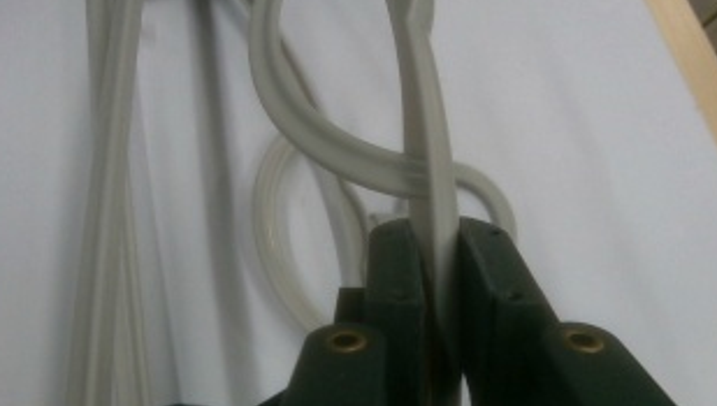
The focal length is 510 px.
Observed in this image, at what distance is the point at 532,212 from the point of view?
27.2 centimetres

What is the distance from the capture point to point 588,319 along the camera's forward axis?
0.253 meters

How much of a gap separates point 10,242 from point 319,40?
0.565 ft

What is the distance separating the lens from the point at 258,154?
23.8 cm

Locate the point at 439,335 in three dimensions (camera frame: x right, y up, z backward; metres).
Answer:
(0.014, -0.023, -0.087)

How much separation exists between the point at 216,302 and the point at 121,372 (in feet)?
0.134

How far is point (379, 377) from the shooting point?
6.1cm

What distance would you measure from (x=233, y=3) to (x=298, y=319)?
0.171 m

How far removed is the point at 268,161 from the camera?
0.781ft

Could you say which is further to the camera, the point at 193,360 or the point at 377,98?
the point at 377,98

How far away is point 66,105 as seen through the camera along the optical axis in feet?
0.727

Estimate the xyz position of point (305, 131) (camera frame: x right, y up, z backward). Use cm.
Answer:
(-1.1, 1.5, -10.4)

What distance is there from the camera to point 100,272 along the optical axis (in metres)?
0.196

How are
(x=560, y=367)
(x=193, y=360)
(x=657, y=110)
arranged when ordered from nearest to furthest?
(x=560, y=367), (x=193, y=360), (x=657, y=110)

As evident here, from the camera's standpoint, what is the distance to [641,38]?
37.6 centimetres

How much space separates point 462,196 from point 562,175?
0.072 metres

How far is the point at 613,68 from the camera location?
1.148ft

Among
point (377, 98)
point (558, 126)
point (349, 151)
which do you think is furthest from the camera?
point (558, 126)

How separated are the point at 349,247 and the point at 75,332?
11.0cm

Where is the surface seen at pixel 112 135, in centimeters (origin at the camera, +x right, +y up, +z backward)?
(-10.4, 2.8, -22.2)

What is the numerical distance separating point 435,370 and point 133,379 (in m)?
0.139

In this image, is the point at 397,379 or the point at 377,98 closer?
the point at 397,379

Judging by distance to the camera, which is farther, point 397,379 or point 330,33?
point 330,33
